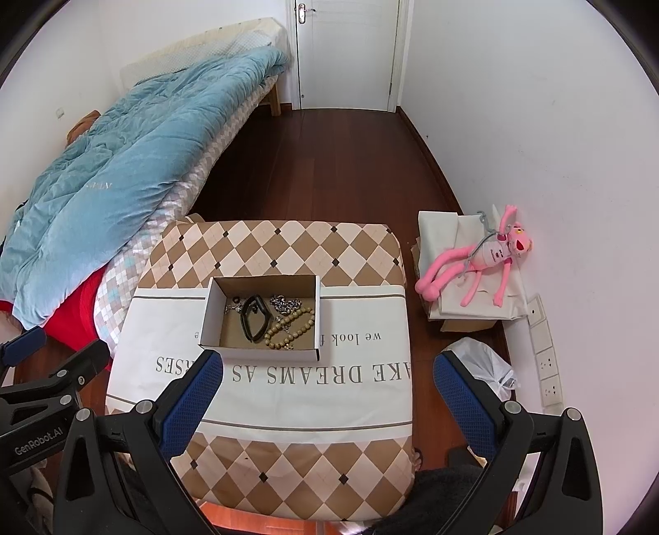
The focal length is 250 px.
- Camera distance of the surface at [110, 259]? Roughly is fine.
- 44 cm
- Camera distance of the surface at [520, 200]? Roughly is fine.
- 65 cm
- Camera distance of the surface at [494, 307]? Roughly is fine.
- 70 cm
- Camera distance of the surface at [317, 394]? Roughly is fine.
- 36 cm
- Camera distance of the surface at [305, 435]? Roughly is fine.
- 33 cm
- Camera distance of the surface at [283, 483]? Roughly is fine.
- 29 cm
